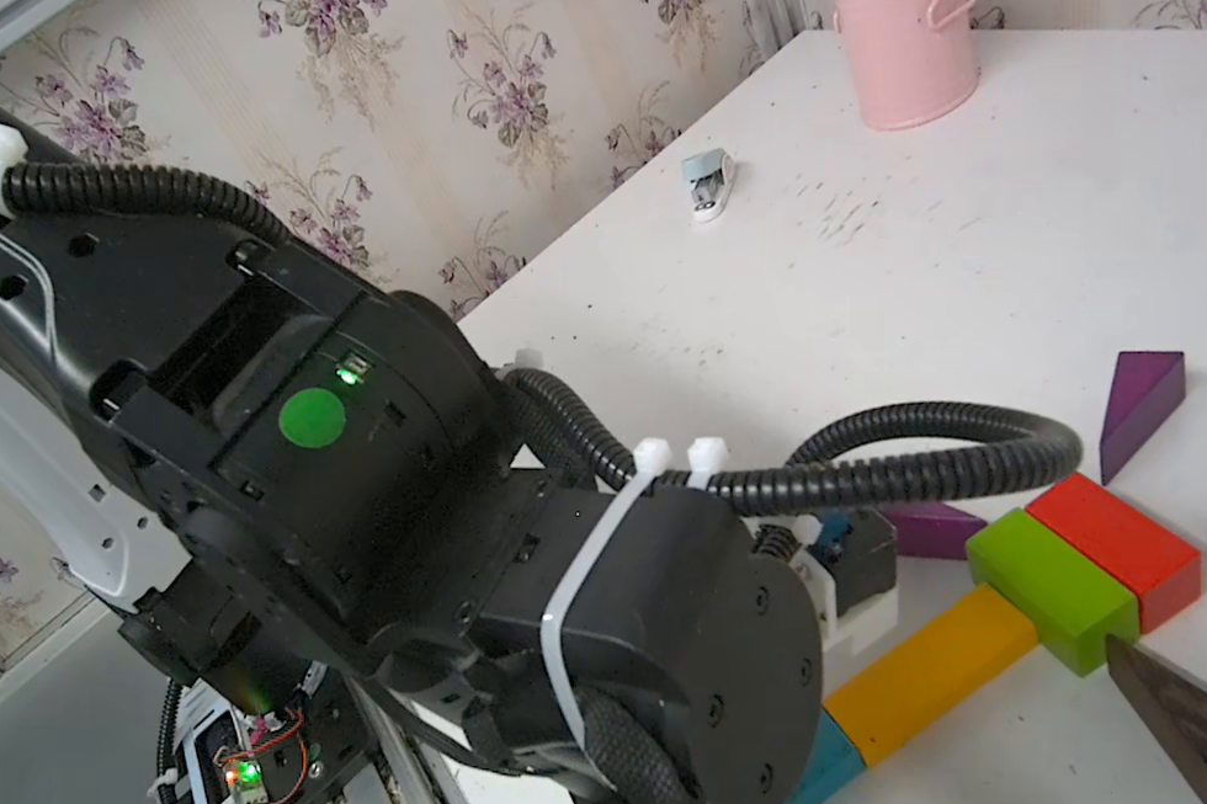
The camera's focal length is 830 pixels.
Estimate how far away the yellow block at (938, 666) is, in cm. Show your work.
Actual size ≈ 9.0 cm
Opposite edges: (847, 735), (1016, 608)
Size in pixels = √((1016 - 847)² + (735 - 608)²) = 211 px
Depth = focal length × actual size / size in pixels = 830 × 9.0 / 211 = 35.4 cm
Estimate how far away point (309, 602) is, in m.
0.20
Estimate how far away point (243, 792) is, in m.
0.48
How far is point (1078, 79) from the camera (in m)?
0.62
